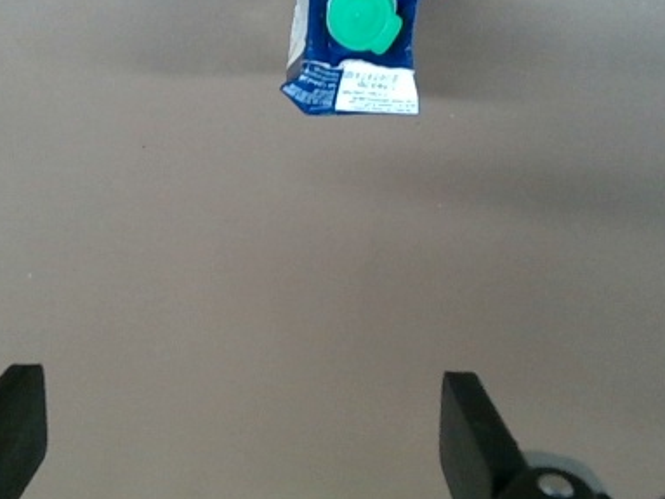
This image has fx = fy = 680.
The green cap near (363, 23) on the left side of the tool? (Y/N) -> N.
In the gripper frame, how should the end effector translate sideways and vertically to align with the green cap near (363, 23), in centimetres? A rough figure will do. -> Move the gripper 4 centimetres right and 11 centimetres up.
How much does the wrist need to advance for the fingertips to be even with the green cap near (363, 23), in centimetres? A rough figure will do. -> 15 centimetres from the fingertips.
